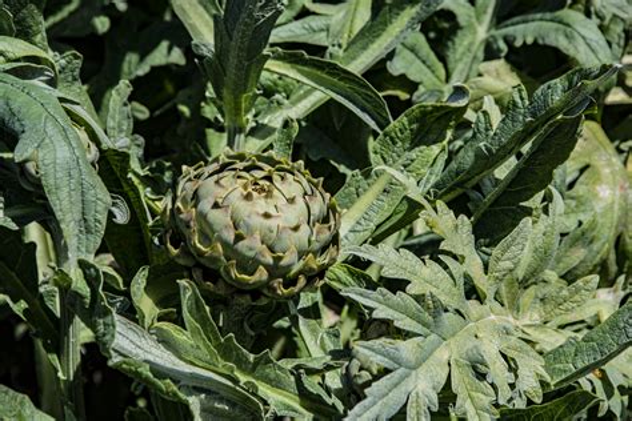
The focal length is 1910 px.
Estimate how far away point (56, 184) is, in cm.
112.1
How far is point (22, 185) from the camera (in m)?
1.186
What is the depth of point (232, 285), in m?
1.132
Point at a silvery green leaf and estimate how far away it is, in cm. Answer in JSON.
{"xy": [559, 35], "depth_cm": 140.2}
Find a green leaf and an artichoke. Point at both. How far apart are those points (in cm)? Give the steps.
Green leaf: at (518, 127), depth: about 121.6 cm
Artichoke: at (255, 223), depth: about 111.4 cm
Difference in the image plane: about 17.5 cm
Depth difference = 121.6 - 111.4 = 10.2 cm
Straight-line distance = sqrt(difference in the image plane^2 + depth difference^2) = sqrt(17.5^2 + 10.2^2) = 20.3 cm
